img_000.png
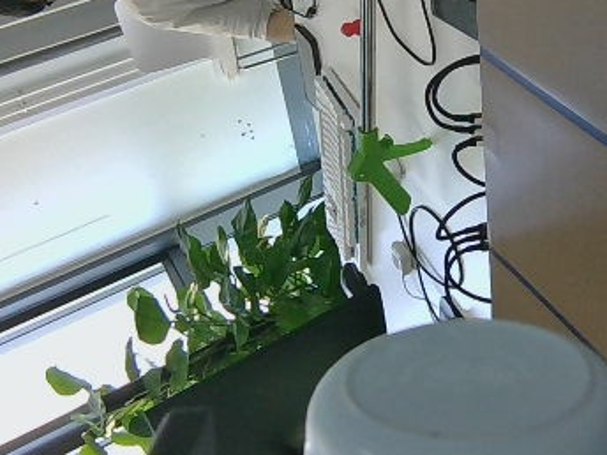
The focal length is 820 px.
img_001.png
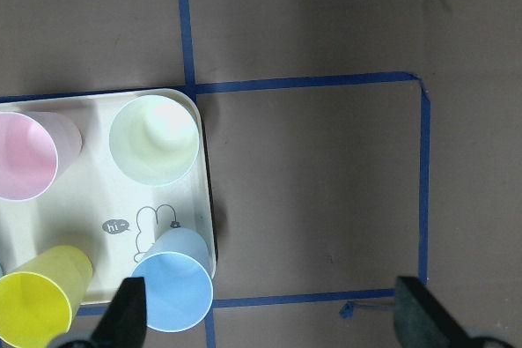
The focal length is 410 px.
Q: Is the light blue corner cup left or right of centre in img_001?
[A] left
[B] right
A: A
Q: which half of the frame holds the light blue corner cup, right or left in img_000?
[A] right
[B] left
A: A
